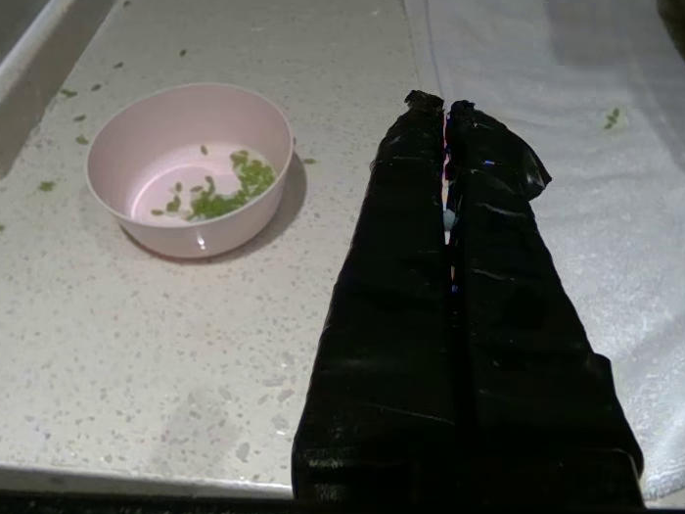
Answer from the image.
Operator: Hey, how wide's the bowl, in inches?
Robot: about 4.6 in
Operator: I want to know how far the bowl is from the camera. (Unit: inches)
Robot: about 16.6 in
